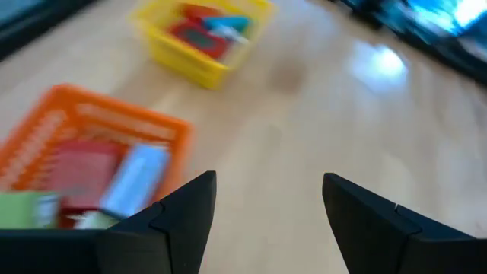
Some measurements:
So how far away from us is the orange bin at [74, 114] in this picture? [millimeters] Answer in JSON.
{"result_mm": 205}

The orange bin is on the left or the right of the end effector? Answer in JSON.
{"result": "left"}

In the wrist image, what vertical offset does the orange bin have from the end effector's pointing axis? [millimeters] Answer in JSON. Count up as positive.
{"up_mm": 5}

